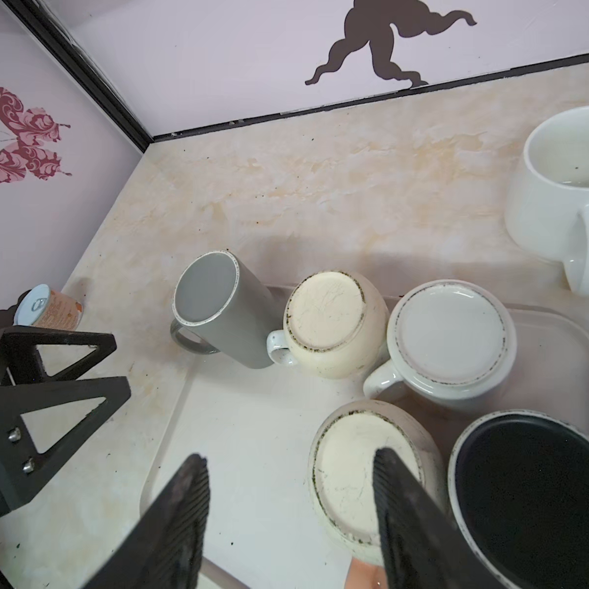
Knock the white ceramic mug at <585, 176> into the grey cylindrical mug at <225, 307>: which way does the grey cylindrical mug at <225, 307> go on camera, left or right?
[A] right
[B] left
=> B
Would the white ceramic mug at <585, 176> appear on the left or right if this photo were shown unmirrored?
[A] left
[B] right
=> B
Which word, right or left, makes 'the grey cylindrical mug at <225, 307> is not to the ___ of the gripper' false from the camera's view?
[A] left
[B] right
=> A
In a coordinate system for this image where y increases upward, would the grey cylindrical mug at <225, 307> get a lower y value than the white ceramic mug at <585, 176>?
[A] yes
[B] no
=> A
